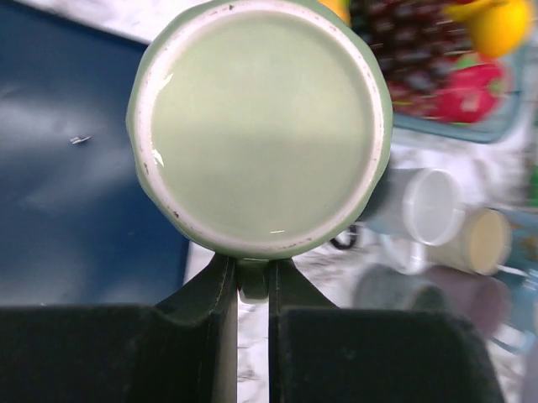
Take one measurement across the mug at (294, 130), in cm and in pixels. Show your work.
True size ≈ 7.5 cm
Opposite edges: (128, 130), (391, 130)
Apparent size = 391 − 128 = 263 px
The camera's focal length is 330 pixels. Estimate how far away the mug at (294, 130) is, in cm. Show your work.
Depth = focal length × true size / apparent size = 330 × 7.5 / 263 = 9.4 cm
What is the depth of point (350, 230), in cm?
43.2
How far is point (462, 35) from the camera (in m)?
0.421
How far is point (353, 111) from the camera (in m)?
0.093
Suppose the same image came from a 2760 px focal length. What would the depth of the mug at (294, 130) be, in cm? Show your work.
Depth = focal length × true size / apparent size = 2760 × 7.5 / 263 = 78.7 cm
